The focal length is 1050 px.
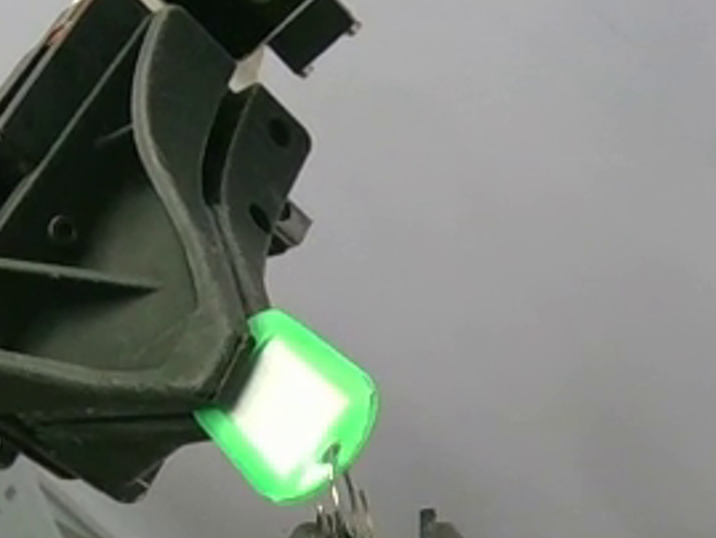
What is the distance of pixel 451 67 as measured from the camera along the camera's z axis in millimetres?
581

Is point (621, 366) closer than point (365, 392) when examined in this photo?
No

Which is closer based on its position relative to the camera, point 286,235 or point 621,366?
point 286,235

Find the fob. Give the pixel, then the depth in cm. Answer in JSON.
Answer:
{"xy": [286, 406], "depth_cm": 15.0}

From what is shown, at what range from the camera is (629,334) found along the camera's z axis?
61.8 cm

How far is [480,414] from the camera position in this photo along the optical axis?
0.656 metres

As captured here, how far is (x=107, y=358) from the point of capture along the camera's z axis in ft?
0.618

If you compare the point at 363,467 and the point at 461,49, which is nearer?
the point at 461,49

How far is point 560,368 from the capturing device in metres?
0.634

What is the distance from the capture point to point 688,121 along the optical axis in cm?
57.0

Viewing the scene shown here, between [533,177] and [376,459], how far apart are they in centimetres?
21.4

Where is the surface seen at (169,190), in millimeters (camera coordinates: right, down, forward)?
(-35, -14, 202)

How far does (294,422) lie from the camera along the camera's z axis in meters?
0.146

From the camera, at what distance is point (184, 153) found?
0.225 m

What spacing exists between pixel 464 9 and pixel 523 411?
243mm

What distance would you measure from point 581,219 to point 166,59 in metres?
0.398

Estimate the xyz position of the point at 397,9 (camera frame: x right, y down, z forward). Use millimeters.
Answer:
(22, -135, 575)

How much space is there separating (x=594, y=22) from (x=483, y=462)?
27.8cm
